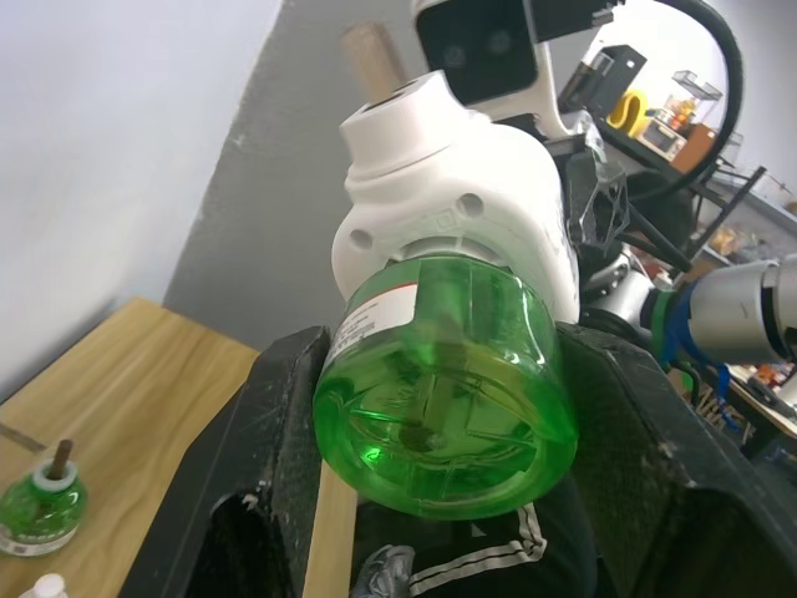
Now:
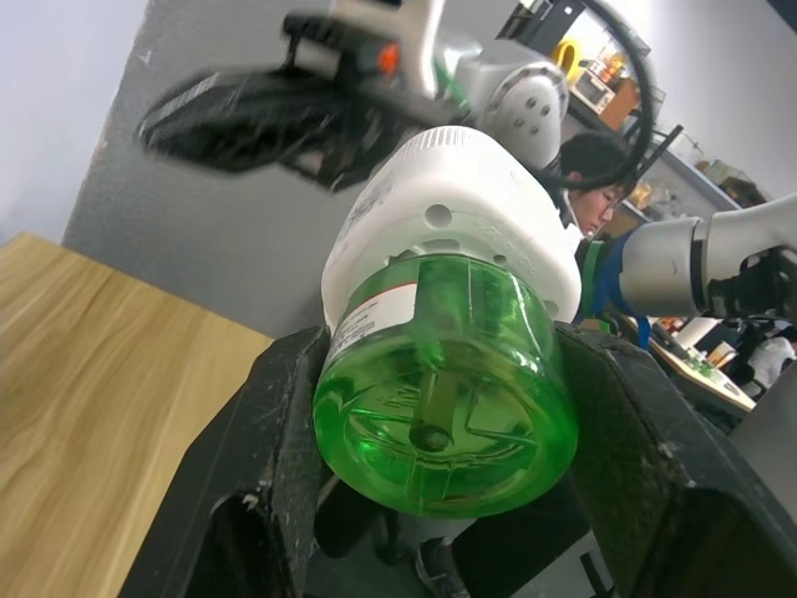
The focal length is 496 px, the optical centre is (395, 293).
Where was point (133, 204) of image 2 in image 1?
[224, 269]
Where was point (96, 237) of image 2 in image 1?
[191, 299]
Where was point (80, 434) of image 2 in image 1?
hidden
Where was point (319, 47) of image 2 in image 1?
hidden
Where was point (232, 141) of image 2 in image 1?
moved
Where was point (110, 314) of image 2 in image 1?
[204, 369]
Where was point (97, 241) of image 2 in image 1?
[192, 302]
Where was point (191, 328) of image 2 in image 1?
hidden
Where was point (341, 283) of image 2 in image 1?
moved
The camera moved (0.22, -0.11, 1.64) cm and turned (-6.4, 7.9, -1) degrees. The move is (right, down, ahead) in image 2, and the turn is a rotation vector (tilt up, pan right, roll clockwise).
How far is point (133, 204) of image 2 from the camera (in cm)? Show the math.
Match in image 1: (224, 269)
Lens distortion: small
Corrected for the turn = (224, 269) rotated by (6.4, -7.9, 1) degrees = (141, 206)
Disparity in x = 141 − 133 = 8 px, too small to triangulate
Depth ≈ 65.1 cm
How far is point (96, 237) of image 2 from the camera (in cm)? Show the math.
Match in image 1: (191, 299)
Lens distortion: small
Corrected for the turn = (191, 299) rotated by (6.4, -7.9, 1) degrees = (105, 237)
Disparity in x = 105 − 96 = 9 px, too small to triangulate
Depth ≈ 65.9 cm
